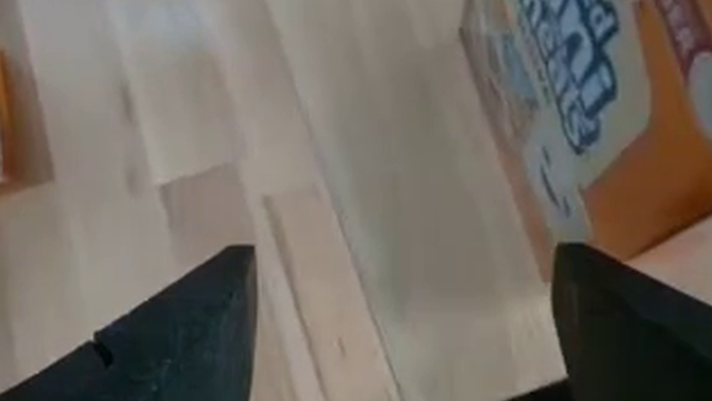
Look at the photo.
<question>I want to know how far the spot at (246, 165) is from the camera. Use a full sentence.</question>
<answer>The image puts the spot at (246, 165) at a depth of 33.9 centimeters.</answer>
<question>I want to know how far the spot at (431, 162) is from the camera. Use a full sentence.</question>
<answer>The image puts the spot at (431, 162) at a depth of 18.4 centimeters.</answer>
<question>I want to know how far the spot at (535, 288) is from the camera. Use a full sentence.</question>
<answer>The image puts the spot at (535, 288) at a depth of 17.6 centimeters.</answer>
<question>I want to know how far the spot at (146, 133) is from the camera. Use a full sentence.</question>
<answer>The image puts the spot at (146, 133) at a depth of 34.5 centimeters.</answer>
